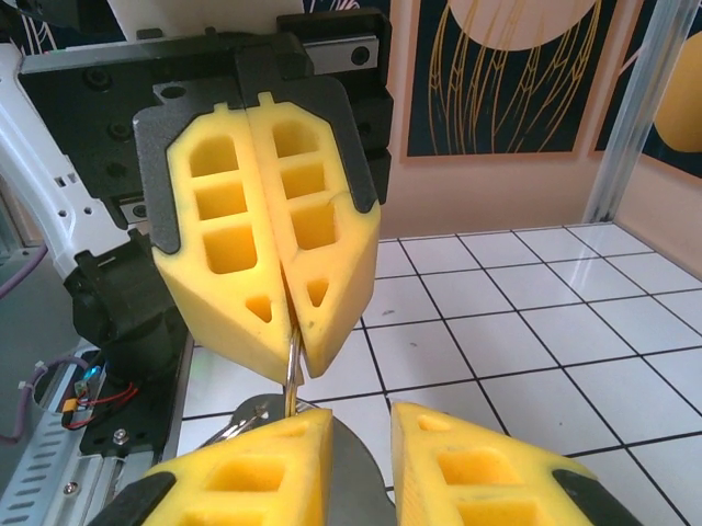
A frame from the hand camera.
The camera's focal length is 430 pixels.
Figure out whether the surface at column 74, row 425 or the surface at column 187, row 88 is nearer the camera. -> surface at column 187, row 88
Checking: how far is the surface at column 165, row 186 from my camera right now? Measure in centimetres. Leave out the unit. -> 9.5
What is the distance between the camera and the surface at column 376, row 148? Measure in centimetres. Leave out the unit. -> 15.7
Depth estimate for the surface at column 23, row 308, please. Measure in centimetres. Leave out the unit. -> 54.1
Compute the depth of the surface at column 480, row 208 in camera coordinates. Measure in centimetres. Leave out the unit. -> 78.8
depth from camera for the surface at column 94, row 430
Measure in centimetres. Leave out the unit. -> 38.7
Can you estimate how far the surface at column 74, row 425 is from the surface at column 376, row 148? Measure in centimetres. Leave out the unit. -> 39.5
